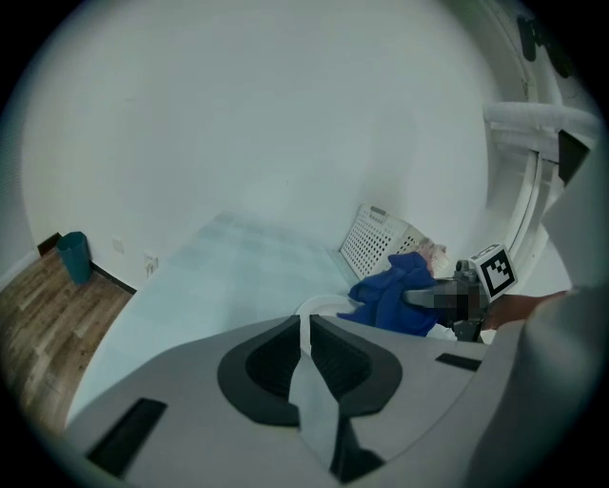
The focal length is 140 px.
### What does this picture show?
It shows a wide-angle view of a gripper device at a crumpled blue cloth beside a white basket on a pale table.

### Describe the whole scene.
A pale table stands against a plain white wall, with a white perforated basket and a crumpled blue cloth on its right side. Another gripper with a black-and-white square marker reaches in from the right at the cloth, while part of a pale gripper fills the foreground. A teal bin sits on the wood-look floor to the left.

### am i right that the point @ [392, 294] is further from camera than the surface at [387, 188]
No

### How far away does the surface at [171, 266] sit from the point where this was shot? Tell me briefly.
Approximately 188mm.

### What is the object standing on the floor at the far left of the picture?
It is a teal bin.

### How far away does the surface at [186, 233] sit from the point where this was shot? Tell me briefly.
470mm or so.

